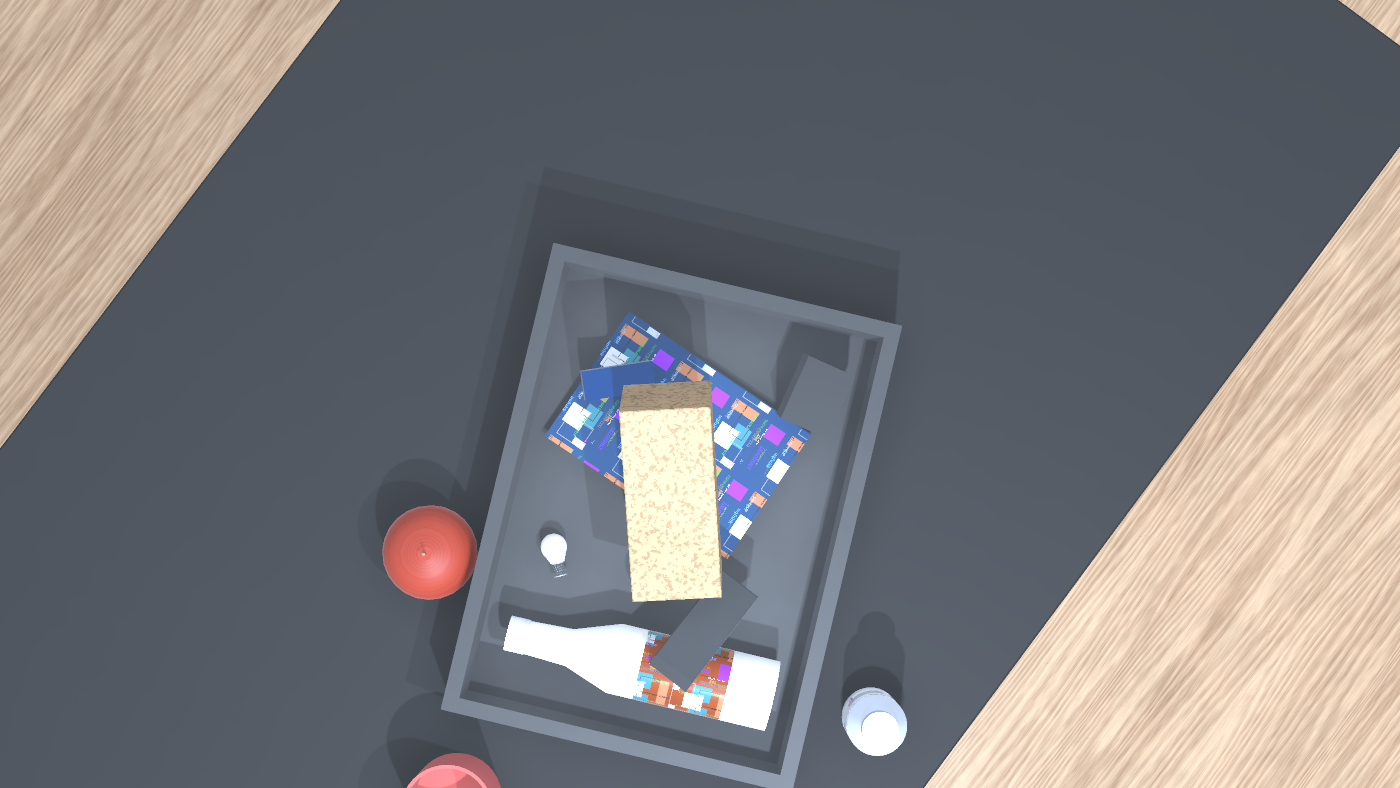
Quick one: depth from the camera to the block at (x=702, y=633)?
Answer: 1.93 m
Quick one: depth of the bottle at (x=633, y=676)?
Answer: 1.95 m
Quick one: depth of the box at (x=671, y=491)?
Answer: 1.86 m
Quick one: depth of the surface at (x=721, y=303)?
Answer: 2.00 m
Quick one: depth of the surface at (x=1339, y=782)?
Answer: 2.71 m
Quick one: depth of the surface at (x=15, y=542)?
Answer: 2.01 m
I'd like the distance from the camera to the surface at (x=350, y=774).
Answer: 2.01 m
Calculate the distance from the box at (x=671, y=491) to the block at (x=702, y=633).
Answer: 0.14 m
